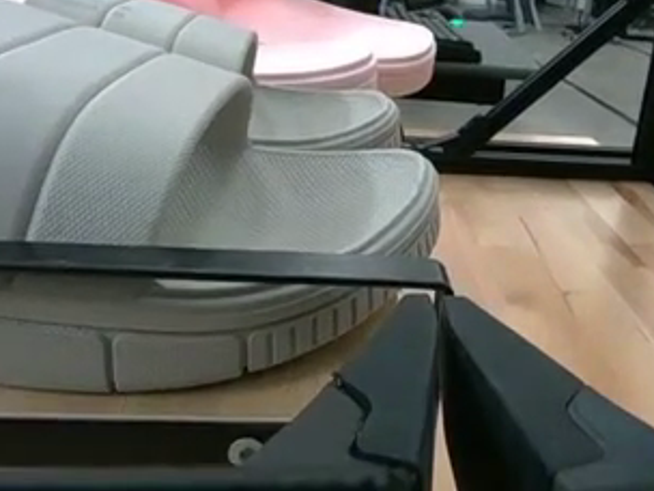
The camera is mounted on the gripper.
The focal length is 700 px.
nearer of the spot at x=216, y=328 and the spot at x=500, y=181 - the spot at x=216, y=328
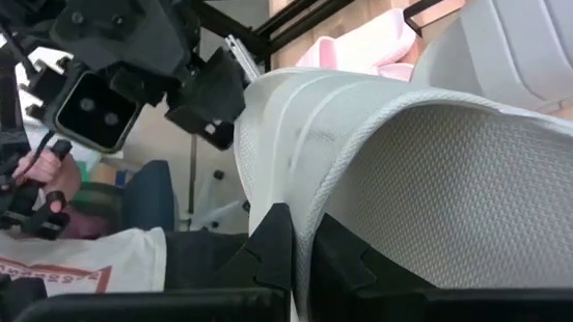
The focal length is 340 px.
nearer of the spot at x=443, y=25 and the spot at x=487, y=258 - the spot at x=487, y=258
